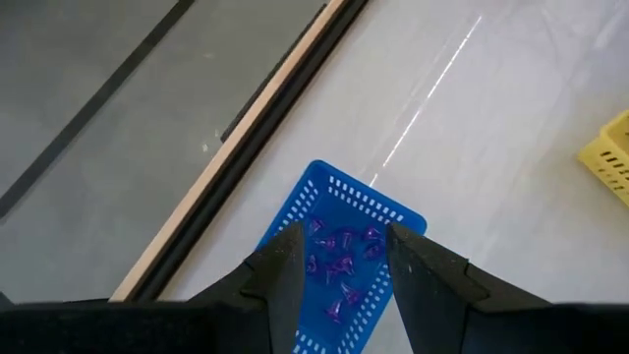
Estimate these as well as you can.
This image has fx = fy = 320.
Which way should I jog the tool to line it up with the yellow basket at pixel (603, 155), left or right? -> Right.
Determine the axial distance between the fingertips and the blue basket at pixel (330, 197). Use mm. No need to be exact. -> 202 millimeters.
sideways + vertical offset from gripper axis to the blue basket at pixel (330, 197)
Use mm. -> 3 millimeters right and 71 millimeters down.
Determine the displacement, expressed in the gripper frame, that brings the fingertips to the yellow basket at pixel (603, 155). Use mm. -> 248 millimeters right, 21 millimeters down and 179 millimeters forward.
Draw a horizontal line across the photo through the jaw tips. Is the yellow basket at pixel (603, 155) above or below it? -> Above.
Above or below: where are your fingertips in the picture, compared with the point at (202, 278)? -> Above.
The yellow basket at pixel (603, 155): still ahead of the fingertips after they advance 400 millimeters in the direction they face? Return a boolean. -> False
